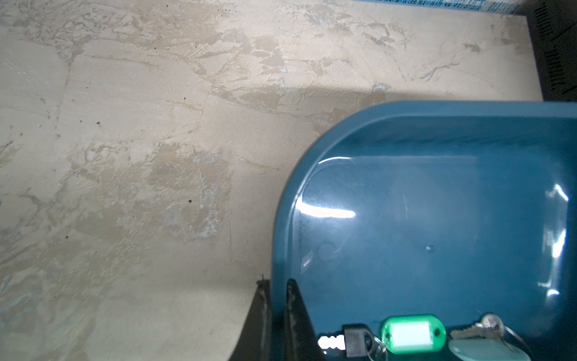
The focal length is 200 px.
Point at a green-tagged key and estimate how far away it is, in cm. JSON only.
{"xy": [411, 334], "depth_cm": 13.4}
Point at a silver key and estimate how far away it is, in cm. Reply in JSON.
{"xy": [489, 327], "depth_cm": 13.9}
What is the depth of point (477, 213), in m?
0.14
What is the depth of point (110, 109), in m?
0.19
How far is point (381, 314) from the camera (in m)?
0.14
